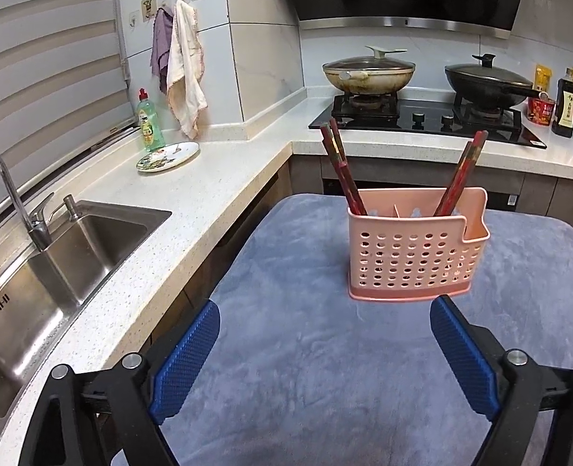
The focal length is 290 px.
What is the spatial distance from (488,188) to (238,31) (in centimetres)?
83.7

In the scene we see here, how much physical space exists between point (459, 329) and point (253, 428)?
0.916 ft

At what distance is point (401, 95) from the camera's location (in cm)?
106.9

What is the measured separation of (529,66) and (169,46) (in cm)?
138.9

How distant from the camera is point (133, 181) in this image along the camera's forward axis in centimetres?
73.2

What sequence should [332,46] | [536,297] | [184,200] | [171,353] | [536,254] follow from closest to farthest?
[171,353]
[536,297]
[536,254]
[184,200]
[332,46]

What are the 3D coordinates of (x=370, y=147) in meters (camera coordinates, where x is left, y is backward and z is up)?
(-0.215, -0.708, 0.222)

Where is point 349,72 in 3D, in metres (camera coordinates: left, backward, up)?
(-0.179, -0.764, 0.482)

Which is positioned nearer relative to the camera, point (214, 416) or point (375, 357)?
point (214, 416)

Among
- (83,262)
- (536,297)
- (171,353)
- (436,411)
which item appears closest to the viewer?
(171,353)

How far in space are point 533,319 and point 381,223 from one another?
0.933 feet

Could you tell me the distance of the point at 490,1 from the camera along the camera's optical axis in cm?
59.3

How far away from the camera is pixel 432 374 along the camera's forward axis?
0.926 ft

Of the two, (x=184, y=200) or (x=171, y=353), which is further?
(x=184, y=200)

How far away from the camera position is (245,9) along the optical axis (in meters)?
0.67

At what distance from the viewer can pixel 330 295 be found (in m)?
0.41

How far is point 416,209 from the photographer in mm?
354

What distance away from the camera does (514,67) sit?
79.2 centimetres

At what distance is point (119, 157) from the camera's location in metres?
0.87

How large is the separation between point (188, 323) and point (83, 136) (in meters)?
0.97

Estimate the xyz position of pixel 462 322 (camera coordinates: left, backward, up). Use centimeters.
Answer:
(-5.9, -8.4, -3.2)

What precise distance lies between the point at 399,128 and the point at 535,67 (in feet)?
2.70

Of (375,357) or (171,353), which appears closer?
(171,353)
